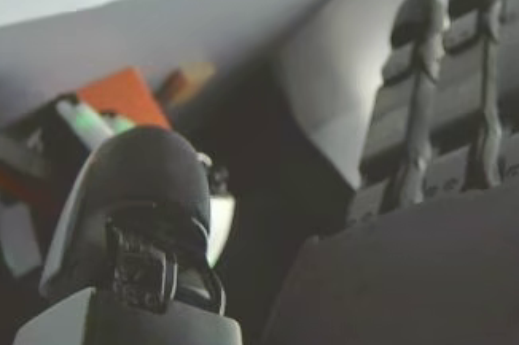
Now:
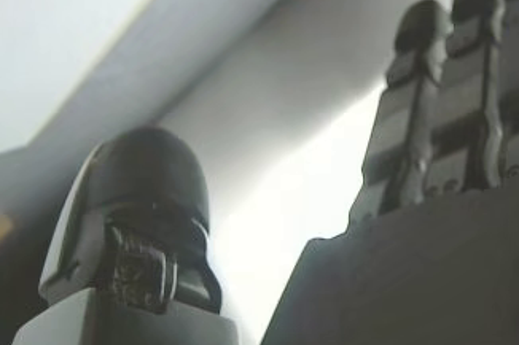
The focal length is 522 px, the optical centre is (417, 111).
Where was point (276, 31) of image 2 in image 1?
out of view
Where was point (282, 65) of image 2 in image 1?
out of view
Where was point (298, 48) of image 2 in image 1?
out of view
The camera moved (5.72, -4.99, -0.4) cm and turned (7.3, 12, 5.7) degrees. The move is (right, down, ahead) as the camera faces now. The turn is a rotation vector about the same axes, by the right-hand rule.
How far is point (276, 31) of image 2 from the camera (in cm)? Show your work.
In image 1: out of view, so can't triangulate
Estimated depth ≈ 42.5 cm
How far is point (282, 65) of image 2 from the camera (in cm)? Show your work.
In image 1: out of view, so can't triangulate
Estimated depth ≈ 42.9 cm
